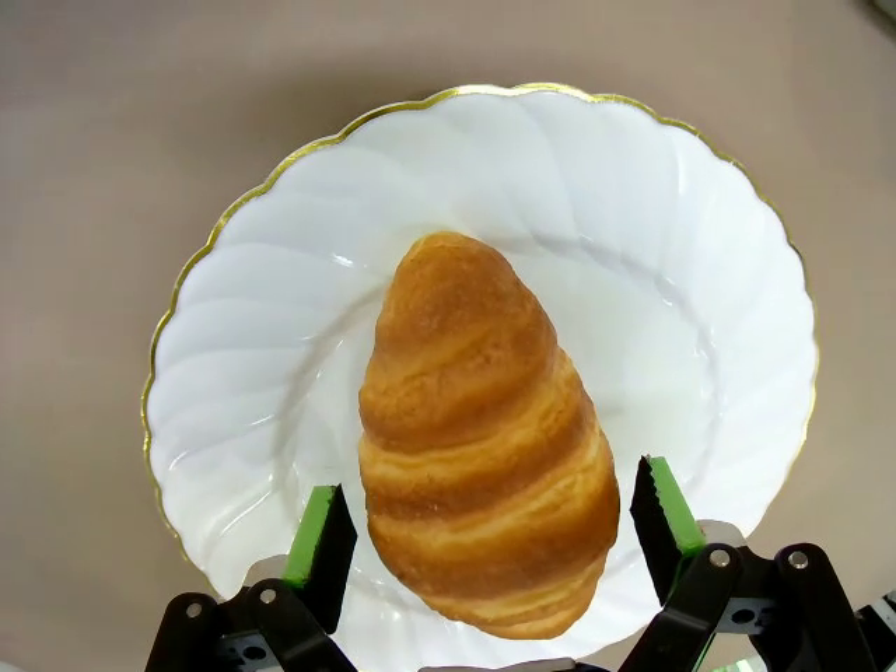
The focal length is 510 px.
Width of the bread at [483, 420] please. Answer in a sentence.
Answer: The real-world width of the bread at [483, 420] is close to 6.2 centimetres.
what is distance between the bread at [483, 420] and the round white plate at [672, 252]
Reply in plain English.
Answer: Straight-line distance, the bread at [483, 420] to the round white plate at [672, 252]: 7.0 centimetres.
